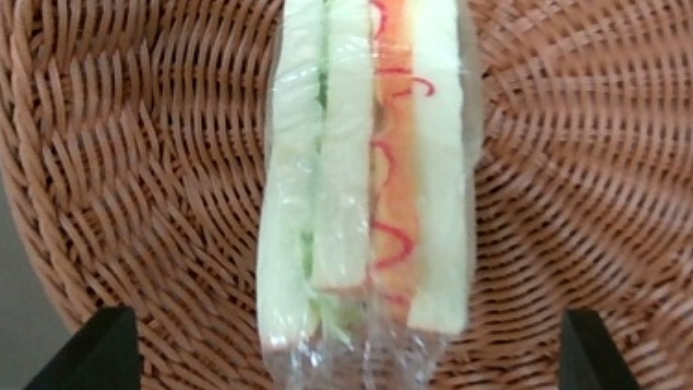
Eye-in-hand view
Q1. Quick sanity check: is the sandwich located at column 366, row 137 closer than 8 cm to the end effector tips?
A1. Yes

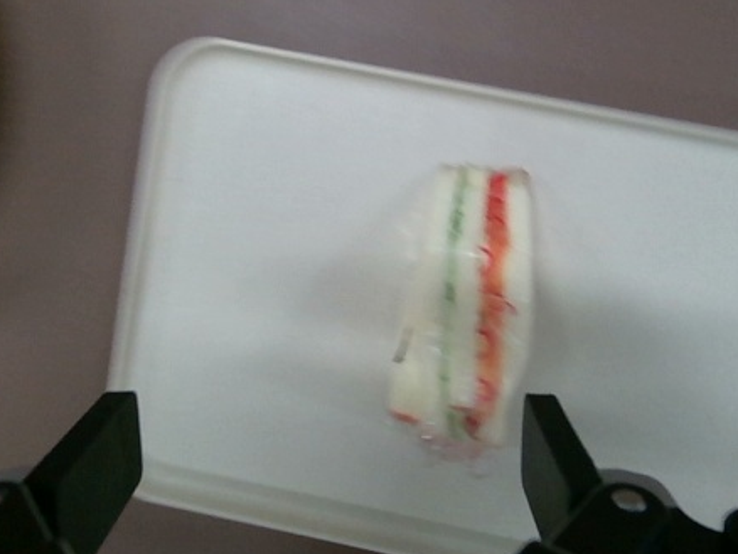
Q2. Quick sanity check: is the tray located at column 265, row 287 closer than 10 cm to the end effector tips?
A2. No

